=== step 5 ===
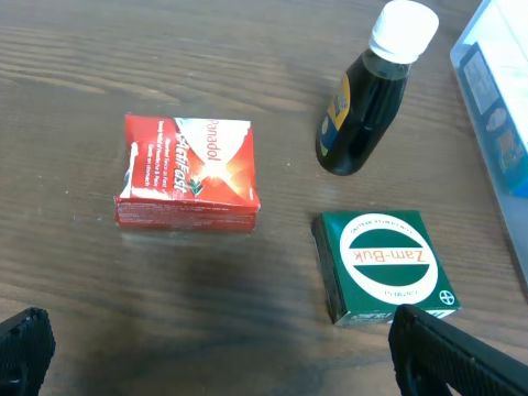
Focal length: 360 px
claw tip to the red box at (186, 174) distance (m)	0.129
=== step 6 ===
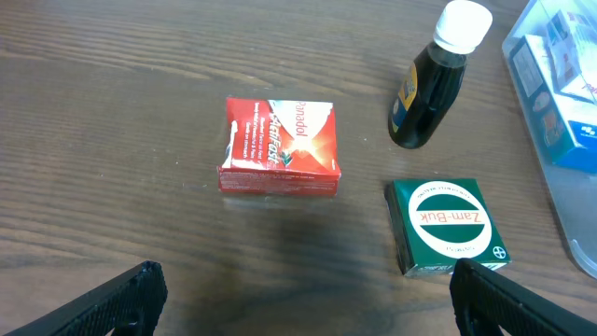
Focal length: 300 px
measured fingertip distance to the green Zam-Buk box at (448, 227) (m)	0.142
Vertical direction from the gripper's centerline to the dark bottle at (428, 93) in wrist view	up
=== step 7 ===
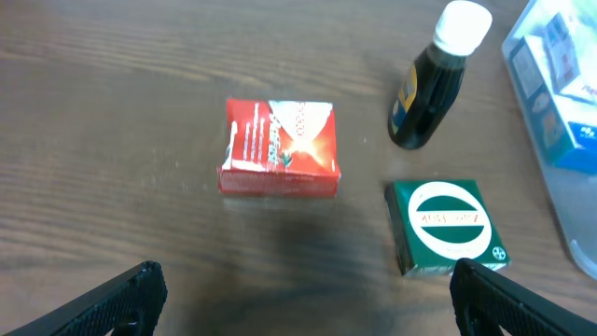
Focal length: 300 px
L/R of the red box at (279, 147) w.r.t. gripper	left
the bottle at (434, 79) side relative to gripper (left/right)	right
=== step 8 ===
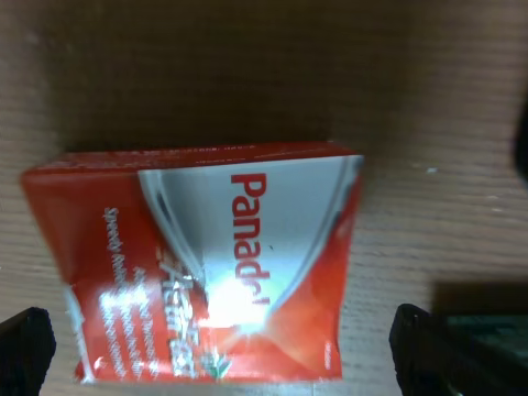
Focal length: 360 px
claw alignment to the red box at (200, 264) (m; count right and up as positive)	-0.002, 0.016
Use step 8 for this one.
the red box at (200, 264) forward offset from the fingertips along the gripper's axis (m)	0.006
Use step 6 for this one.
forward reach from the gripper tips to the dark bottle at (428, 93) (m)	0.153
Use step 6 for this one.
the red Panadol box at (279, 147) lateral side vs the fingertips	left
